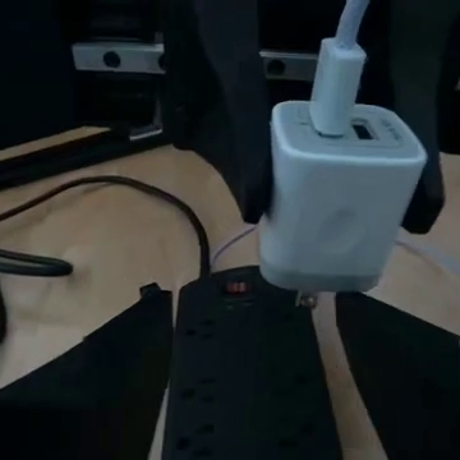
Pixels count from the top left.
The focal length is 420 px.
Input: Compute the up-down displacement of the small white charger block @ x=345, y=178 from the gripper's pointing axis in the end effector's frame. I need it in millimetres.
Output: 37 mm up
Input: Would lining up on the small white charger block @ x=345, y=178 mean heading right? Answer yes or no.
Output: yes
Input: Camera-to-small white charger block @ x=345, y=178 range in millimetres?
Output: 87 mm
